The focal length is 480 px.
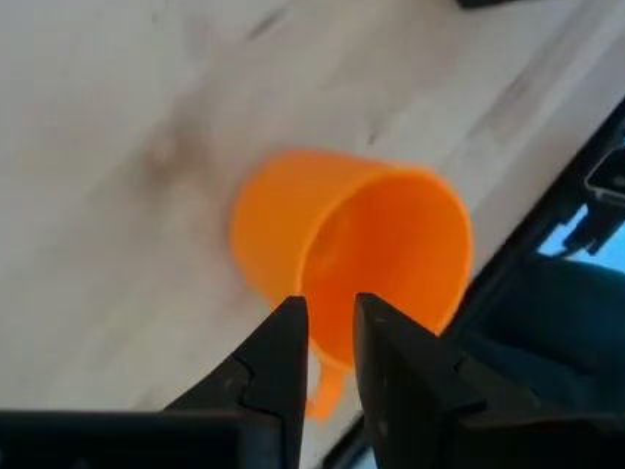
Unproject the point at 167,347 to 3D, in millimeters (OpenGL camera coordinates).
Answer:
(-82, -63, -263)

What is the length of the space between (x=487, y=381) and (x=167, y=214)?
20.6 centimetres

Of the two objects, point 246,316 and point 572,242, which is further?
point 572,242

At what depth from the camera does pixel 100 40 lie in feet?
0.680

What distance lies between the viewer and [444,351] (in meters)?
0.075

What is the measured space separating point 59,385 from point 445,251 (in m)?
0.206

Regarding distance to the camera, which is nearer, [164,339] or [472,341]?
[164,339]

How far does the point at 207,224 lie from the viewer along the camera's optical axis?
0.840 feet

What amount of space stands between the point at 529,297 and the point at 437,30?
22.2 centimetres

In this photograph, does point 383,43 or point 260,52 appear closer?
point 260,52

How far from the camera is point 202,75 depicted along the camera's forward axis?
0.234 m

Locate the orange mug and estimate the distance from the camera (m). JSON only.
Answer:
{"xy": [351, 257], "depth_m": 0.257}

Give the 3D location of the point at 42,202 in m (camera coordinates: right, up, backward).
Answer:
(-0.126, 0.015, -0.212)

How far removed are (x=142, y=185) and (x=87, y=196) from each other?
2.7 centimetres

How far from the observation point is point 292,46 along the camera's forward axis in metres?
0.253

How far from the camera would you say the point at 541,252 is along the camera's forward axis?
38.3cm

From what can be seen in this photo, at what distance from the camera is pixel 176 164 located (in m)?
0.239

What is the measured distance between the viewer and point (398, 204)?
23.5 centimetres
